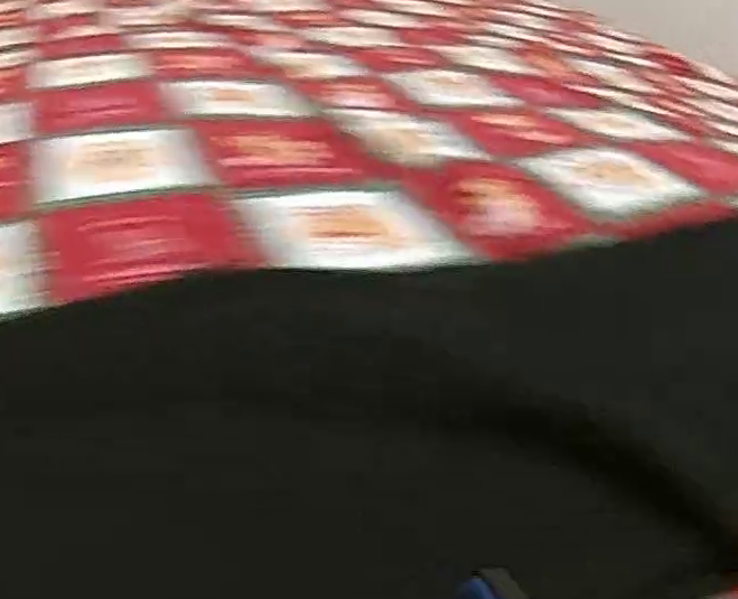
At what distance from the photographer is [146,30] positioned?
0.652 meters

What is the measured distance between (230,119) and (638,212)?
0.847 ft

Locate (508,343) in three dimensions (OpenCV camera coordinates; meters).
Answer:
(0.049, 0.014, 0.235)

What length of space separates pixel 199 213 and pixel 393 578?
0.707 ft

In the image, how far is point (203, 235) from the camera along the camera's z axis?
30.8 cm

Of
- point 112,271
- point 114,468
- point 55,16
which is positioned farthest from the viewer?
point 55,16

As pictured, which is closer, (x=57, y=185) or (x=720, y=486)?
(x=720, y=486)

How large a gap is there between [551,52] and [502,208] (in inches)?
19.26

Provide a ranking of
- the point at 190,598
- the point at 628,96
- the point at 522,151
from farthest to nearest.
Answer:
the point at 628,96, the point at 522,151, the point at 190,598

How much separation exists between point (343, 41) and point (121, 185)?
1.256 feet

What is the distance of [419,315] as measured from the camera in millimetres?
234

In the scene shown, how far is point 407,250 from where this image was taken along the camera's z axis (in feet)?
1.055

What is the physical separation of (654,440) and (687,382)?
40 mm

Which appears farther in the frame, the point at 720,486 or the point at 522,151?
the point at 522,151

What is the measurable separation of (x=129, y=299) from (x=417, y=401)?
0.323ft

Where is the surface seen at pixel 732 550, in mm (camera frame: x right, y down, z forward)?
(123, 73, 190)

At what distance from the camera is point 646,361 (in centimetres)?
24.9

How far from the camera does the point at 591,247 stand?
0.309 metres

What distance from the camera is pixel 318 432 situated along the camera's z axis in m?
0.200

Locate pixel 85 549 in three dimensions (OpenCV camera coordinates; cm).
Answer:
(-6.9, 6.3, 15.3)

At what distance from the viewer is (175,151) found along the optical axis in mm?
382

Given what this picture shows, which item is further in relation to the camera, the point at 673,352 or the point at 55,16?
the point at 55,16

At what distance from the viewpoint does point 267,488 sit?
181 millimetres
